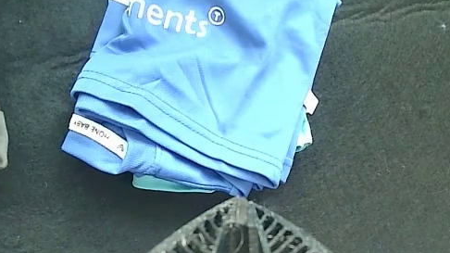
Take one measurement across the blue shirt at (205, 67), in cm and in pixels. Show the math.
True size ~ 16.0 cm
Edges: (99, 30), (305, 103)
Apparent size = sqrt((305 - 99)**2 + (103 - 30)**2) = 219 px
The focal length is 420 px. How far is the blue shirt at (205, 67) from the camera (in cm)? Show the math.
Depth = focal length * true size / apparent size = 420 * 16.0 / 219 = 30.7 cm
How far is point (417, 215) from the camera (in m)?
0.40
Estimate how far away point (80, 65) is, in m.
0.31
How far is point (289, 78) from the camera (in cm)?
32.2
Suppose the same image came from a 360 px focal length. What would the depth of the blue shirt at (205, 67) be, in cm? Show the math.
Depth = focal length * true size / apparent size = 360 * 16.0 / 219 = 26.3 cm
